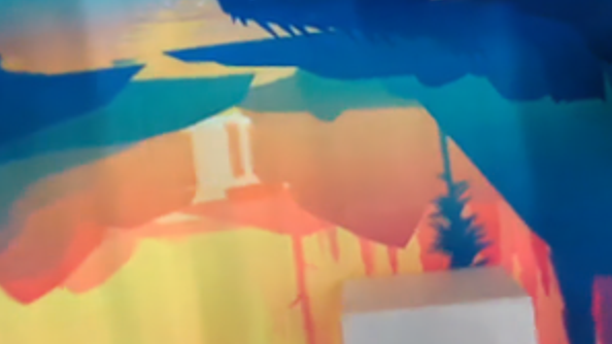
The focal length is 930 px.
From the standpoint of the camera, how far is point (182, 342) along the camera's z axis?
34.5 cm

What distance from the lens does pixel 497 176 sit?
0.33 meters

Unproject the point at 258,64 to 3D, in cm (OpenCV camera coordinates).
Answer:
(-1.7, -3.8, 33.5)

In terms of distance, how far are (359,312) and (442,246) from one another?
0.06 meters

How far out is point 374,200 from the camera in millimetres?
337

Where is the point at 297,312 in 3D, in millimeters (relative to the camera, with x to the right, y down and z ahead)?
(-3, 51, 342)

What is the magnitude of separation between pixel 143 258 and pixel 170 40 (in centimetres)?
7.9

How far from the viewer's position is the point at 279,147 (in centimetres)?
33.7

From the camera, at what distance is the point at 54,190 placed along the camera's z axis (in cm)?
34.3

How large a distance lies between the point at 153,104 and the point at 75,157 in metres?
0.03

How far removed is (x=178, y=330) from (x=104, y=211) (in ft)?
0.17

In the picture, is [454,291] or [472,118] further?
[472,118]

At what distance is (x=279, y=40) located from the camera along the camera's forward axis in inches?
13.13

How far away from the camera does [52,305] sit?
1.136 ft

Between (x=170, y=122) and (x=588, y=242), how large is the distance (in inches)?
6.21

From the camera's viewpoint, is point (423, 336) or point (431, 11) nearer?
point (423, 336)

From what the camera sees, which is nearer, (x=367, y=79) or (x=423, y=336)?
(x=423, y=336)

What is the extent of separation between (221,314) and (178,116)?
0.240ft

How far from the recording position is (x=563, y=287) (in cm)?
33.6

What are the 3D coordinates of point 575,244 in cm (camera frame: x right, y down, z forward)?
(9.9, 2.7, 33.4)

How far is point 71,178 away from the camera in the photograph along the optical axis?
0.34 metres
